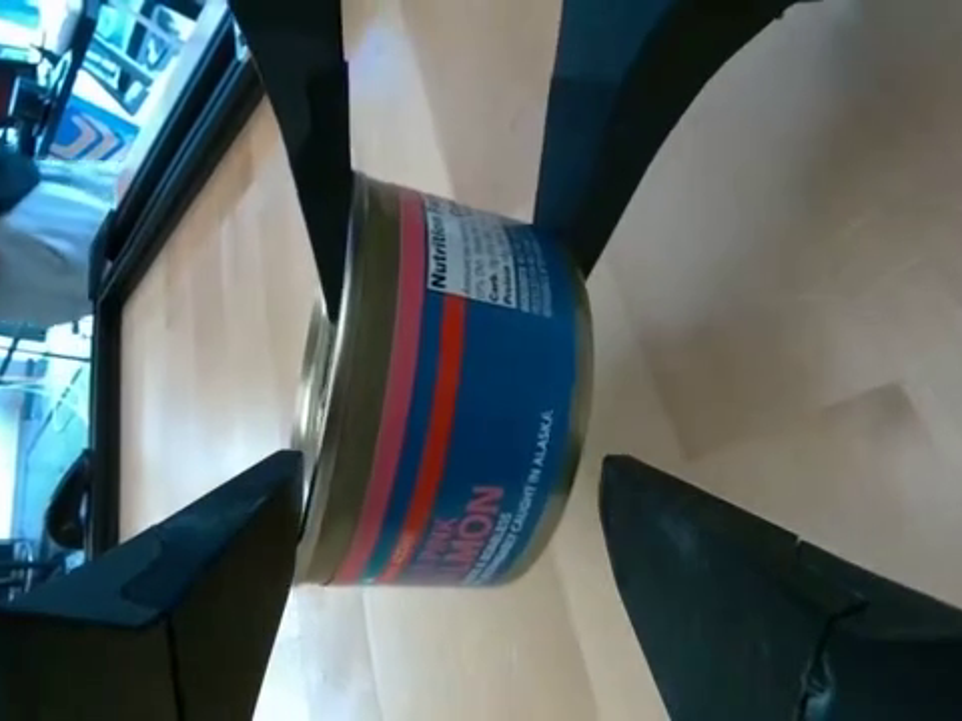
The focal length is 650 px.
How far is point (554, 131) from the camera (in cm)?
13.7
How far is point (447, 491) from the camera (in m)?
0.10
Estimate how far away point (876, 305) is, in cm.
13.5
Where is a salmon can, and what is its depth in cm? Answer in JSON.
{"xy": [445, 369], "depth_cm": 9.9}
